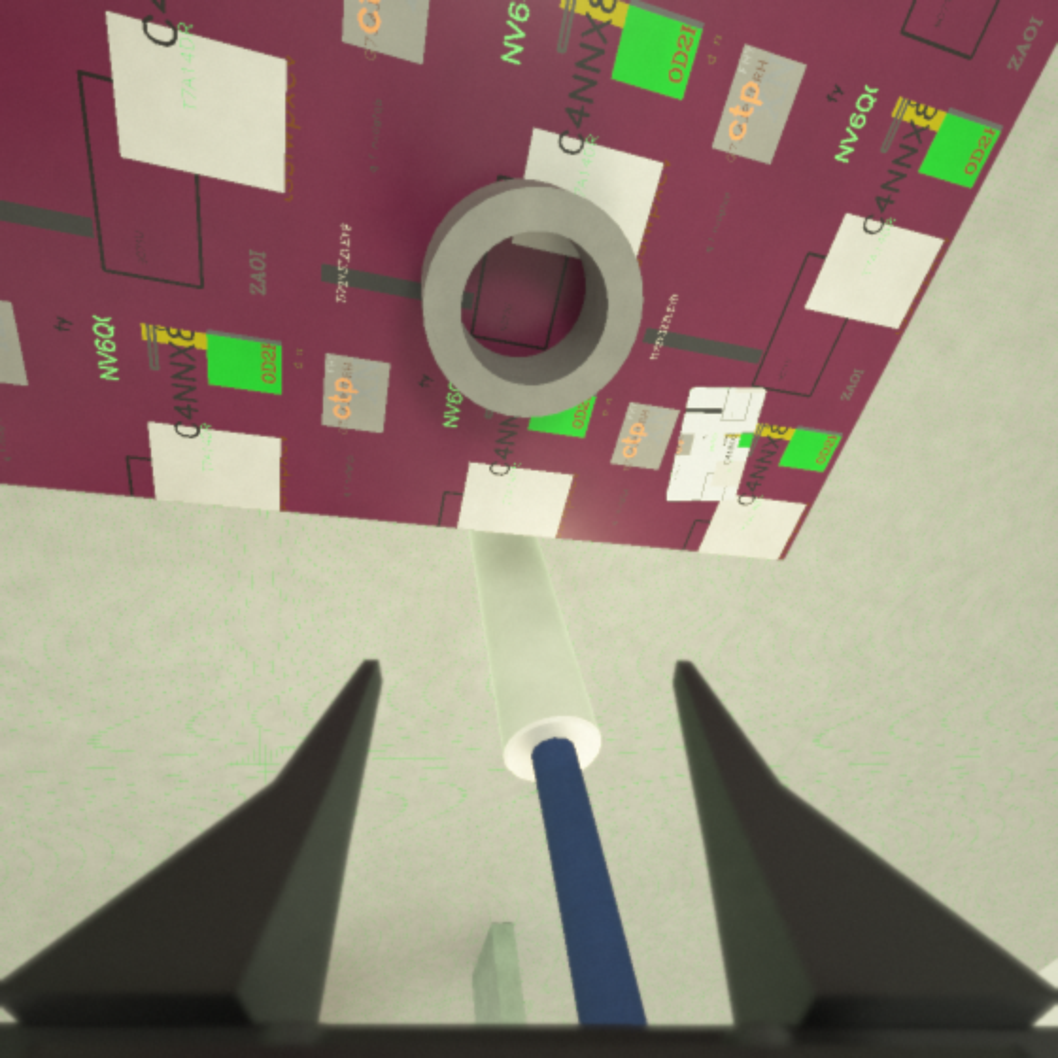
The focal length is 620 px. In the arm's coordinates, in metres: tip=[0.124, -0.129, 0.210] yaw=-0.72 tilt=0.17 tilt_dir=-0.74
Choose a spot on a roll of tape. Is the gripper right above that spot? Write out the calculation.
Roll of tape: at (588, 337)
Going straight down, the gripper lands at: (447, 308)
Error right in the picture ~ 0.077 m
Error up in the picture ~ -0.023 m
Picture right, in the arm's axes = (cos(yaw), sin(yaw)) = (cos(-0.72), sin(-0.72)) = (0.752, -0.659)
Picture up, in the arm's axes = (-sin(yaw), cos(yaw)) = (0.659, 0.752)
Move = error right * picture right + error up * picture up = 0.077 * (0.752, -0.659) + (-0.023) * (0.659, 0.752) = (0.043, -0.068) m
Goal = tip + move = (0.124, -0.129) + (0.043, -0.068) = (0.167, -0.197) m
Length of the move = sqrt(0.043**2 + (-0.068)**2) = 0.080 m
Lined up (within 0.02 m)? 0.080 >= 0.02, so no
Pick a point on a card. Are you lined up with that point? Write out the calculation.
Card: at (715, 443)
Going straight down, the gripper lands at: (447, 308)
Error right in the picture ~ 0.179 m
Error up in the picture ~ -0.109 m
Picture right, in the arm's axes = (cos(yaw), sin(yaw)) = (cos(-0.72), sin(-0.72)) = (0.752, -0.659)
Picture up, in the arm's axes = (-sin(yaw), cos(yaw)) = (0.659, 0.752)
Move = error right * picture right + error up * picture up = 0.179 * (0.752, -0.659) + (-0.109) * (0.659, 0.752) = (0.063, -0.200) m
Goal = tip + move = (0.124, -0.129) + (0.063, -0.200) = (0.187, -0.329) m
Length of the move = sqrt(0.063**2 + (-0.200)**2) = 0.210 m
Lined up (within 0.02 m)? 0.210 >= 0.02, so no
